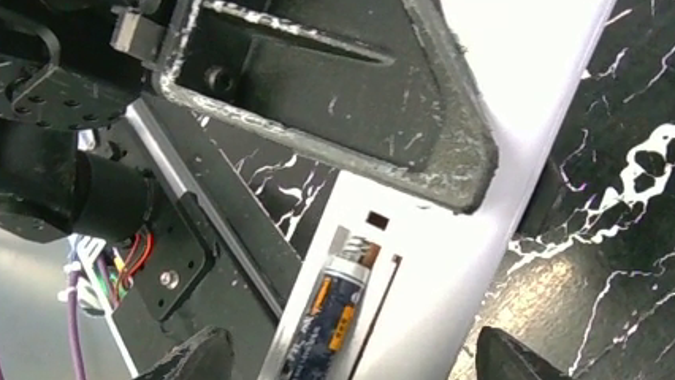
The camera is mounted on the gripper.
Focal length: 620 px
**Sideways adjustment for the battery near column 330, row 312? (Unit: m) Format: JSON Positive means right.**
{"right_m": -0.005}

